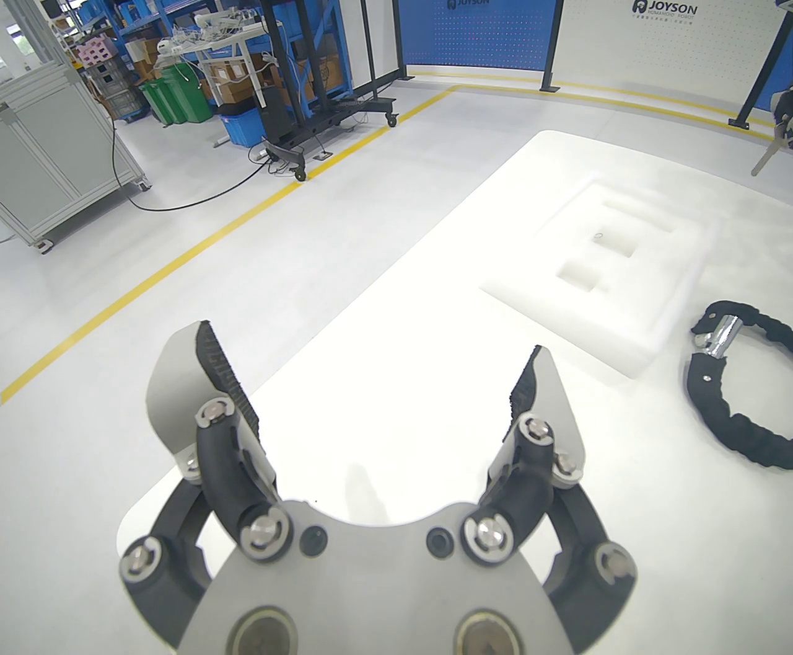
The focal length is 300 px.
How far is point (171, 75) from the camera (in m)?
2.931
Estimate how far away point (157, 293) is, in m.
1.482
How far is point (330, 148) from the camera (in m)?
2.285
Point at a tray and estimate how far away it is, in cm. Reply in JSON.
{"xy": [626, 329], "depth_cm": 29.3}
